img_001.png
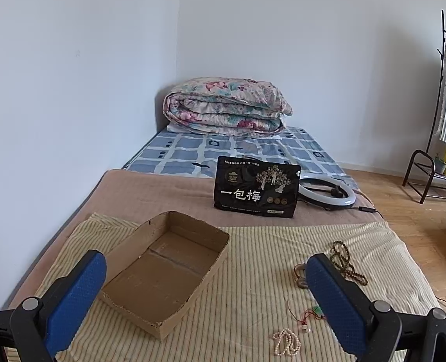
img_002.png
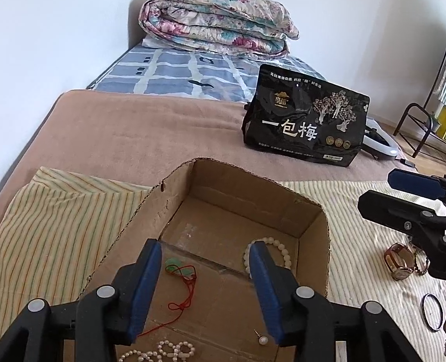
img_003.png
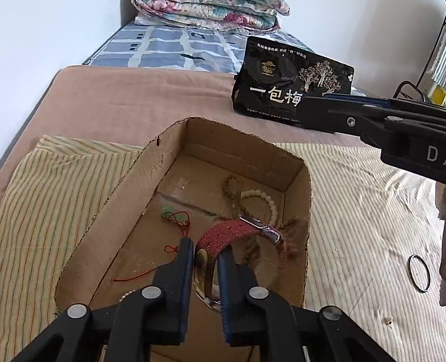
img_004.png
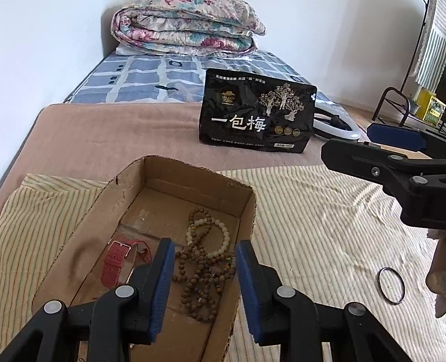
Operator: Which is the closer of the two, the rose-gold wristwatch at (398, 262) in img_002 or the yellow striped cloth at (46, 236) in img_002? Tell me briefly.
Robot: The yellow striped cloth, by the look of it.
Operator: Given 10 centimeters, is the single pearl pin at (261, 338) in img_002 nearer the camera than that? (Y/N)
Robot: N
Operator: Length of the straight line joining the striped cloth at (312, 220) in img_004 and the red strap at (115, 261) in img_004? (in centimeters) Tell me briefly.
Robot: Just about 30.2 centimeters.
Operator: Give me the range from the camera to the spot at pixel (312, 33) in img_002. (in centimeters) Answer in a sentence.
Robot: That's 138.2 centimeters.
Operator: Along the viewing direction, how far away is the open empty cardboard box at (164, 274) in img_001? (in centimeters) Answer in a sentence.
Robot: It's 44.5 centimeters away.
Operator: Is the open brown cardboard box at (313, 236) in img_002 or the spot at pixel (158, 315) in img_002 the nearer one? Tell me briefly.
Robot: the spot at pixel (158, 315) in img_002
